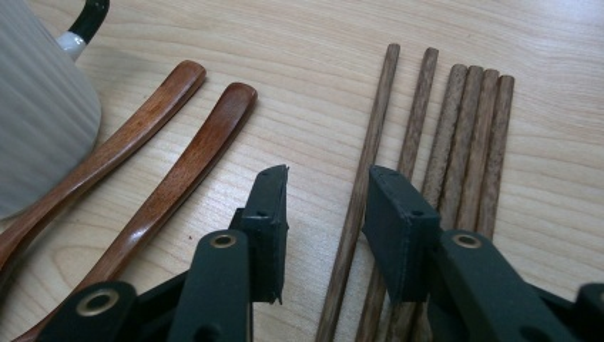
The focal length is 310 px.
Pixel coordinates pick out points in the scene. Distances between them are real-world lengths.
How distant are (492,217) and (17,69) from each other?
0.168 m

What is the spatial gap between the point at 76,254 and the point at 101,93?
0.278ft

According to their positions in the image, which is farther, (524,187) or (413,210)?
(524,187)

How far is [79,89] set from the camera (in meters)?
0.129

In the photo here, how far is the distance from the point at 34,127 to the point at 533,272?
0.596ft

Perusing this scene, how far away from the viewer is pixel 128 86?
16.0 centimetres

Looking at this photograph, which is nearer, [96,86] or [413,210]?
[413,210]

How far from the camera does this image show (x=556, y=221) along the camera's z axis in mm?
115

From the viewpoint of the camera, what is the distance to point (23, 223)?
0.367ft

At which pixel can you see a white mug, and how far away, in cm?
[39, 121], 10.9 cm

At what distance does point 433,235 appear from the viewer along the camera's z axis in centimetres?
7.0

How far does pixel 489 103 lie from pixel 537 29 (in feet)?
0.238

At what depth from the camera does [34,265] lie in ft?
0.378

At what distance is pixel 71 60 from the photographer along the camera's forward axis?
0.435 feet

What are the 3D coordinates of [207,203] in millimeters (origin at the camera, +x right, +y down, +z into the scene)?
(-38, 13, 125)

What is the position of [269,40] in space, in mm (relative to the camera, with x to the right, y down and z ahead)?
(-17, -72, 171)

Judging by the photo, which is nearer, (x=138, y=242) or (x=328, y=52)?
(x=138, y=242)

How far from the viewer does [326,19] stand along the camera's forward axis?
178 mm
